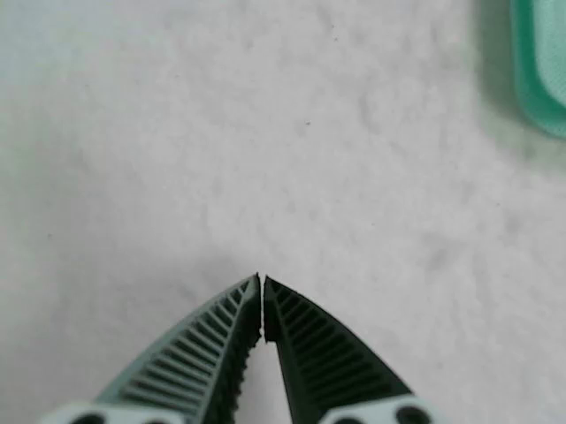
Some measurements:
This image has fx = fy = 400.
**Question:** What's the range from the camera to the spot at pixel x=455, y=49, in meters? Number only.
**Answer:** 0.169

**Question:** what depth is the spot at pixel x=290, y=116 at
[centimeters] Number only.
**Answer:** 17.4

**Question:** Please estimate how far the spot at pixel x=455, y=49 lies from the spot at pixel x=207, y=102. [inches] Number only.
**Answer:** 4.3

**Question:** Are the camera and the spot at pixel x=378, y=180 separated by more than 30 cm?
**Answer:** no

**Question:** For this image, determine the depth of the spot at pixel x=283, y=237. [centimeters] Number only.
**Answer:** 16.8

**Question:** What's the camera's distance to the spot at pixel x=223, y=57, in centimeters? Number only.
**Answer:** 18.1

